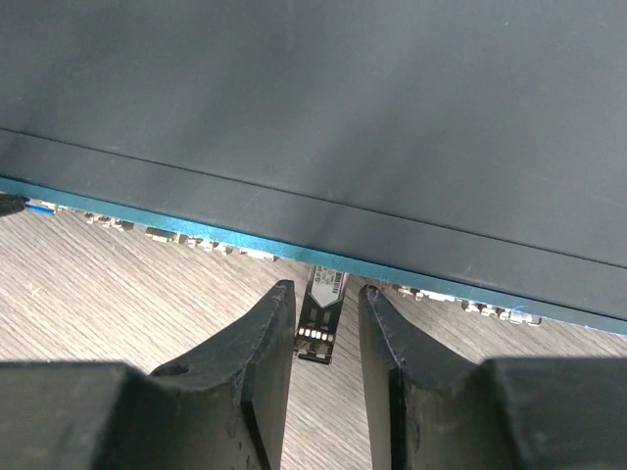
how far the silver label seen at x=326, y=285 from gripper fingers
(Unit: cm) Format: JSON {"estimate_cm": 0.7}
